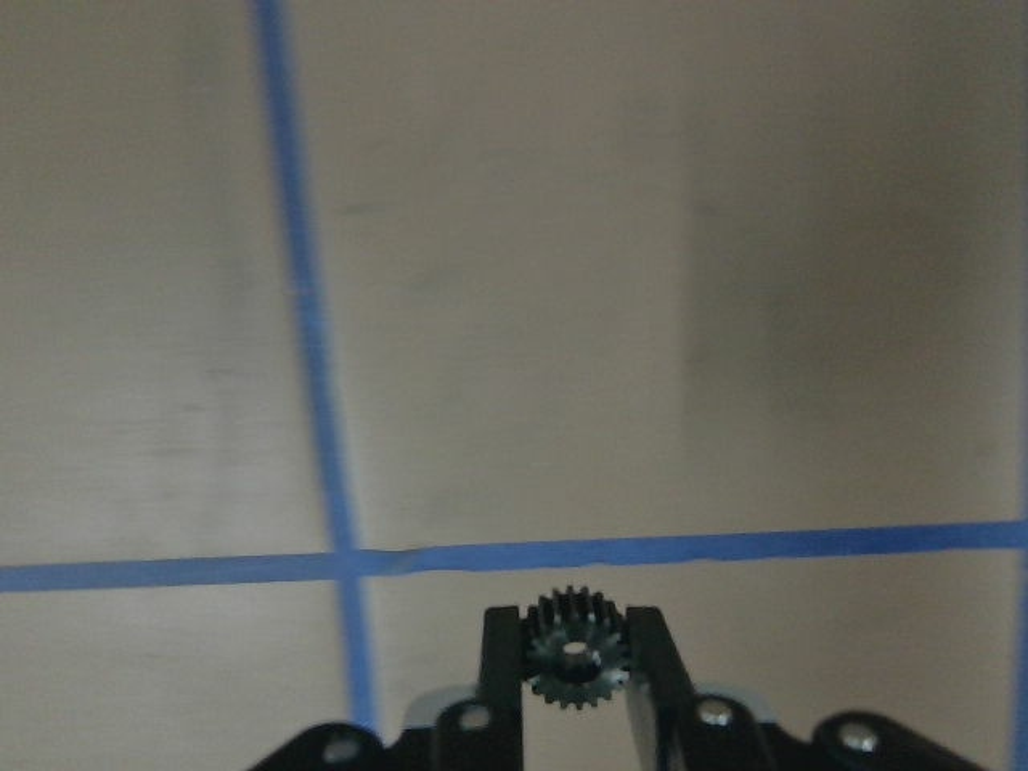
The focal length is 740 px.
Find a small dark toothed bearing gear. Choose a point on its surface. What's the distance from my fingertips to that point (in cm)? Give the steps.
Where the fingertips would meet: at (573, 659), depth ≈ 16.0 cm
Small dark toothed bearing gear: at (575, 651), depth ≈ 15.2 cm
Forward = object depth - fingertip depth = 15.2 - 16.0 = -0.8 cm
Right of the fingertips ≈ 0.0 cm
Down from the fingertips ≈ -0.4 cm
Total distance = √(forward² + right² + down²) = √((-0.8)² + 0.0² + (-0.4)²) = 0.9 cm
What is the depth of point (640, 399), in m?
0.243
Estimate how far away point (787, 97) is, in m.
0.226
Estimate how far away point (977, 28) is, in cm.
22.2
